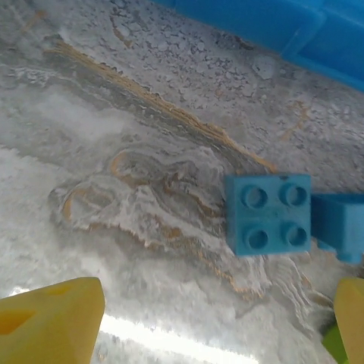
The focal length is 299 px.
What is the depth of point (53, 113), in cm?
12.0
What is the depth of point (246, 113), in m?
0.133
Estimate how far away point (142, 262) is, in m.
0.131
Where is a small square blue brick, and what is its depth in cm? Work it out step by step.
Position in the image: (268, 214)
Edge pixels: (226, 216), (310, 212)
Span in the image = √((310 − 226)² + (216 − 212)²) = 84 px
Physical span ≈ 3.4 cm
Depth = focal length × physical span / span in the image = 299 × 3.4 / 84 = 12.1 cm
